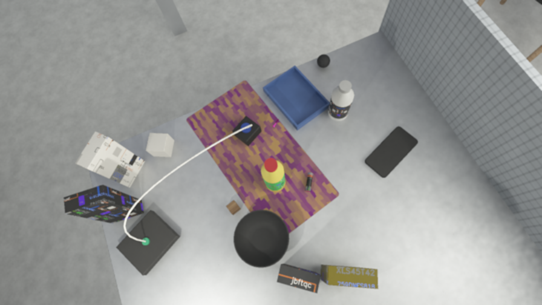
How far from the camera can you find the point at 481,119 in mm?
745

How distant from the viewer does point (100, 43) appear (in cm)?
207.7

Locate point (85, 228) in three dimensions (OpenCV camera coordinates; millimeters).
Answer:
(-993, 407, 1674)

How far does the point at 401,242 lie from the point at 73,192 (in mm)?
1726

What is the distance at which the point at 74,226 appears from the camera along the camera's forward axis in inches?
66.24

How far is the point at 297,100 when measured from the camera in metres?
0.920

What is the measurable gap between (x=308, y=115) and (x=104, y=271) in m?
1.381

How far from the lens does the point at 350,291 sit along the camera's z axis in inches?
29.38

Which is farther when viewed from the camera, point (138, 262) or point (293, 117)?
point (293, 117)

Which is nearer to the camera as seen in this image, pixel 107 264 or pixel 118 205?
pixel 118 205

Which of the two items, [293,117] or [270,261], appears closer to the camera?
[270,261]

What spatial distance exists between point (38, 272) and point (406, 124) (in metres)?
1.883

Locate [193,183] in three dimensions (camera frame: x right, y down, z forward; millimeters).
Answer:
(-213, 84, 864)

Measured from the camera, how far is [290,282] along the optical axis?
23.99 inches

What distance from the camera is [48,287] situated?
1587 mm

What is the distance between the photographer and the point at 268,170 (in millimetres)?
687

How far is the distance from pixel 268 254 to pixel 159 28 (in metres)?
1.844

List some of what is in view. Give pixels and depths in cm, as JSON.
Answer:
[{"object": "bottle", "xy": [273, 175], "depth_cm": 71.2}, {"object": "bowl", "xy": [261, 238], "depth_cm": 79.7}, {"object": "ball", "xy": [323, 60], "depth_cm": 91.9}, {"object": "box", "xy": [102, 204], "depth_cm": 69.0}]
